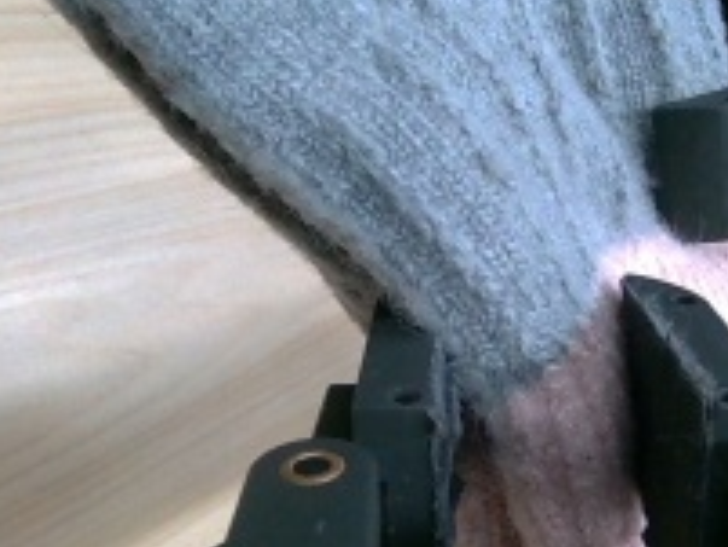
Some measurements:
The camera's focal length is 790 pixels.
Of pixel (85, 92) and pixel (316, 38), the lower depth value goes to pixel (316, 38).
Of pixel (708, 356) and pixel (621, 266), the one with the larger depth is pixel (621, 266).
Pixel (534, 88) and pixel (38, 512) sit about 164 millimetres from each other.
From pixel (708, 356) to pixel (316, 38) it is 55 millimetres.
